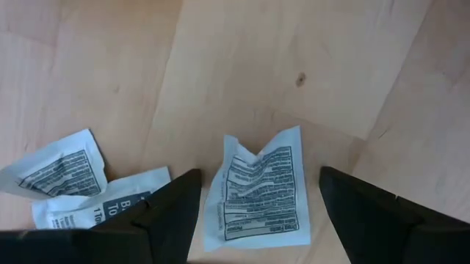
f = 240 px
Taken left-right from the claw, the small white packet @ (x=59, y=171) is located 0.09 meters left.
The estimated depth of the small white packet @ (x=59, y=171) from the camera is 0.10 meters.
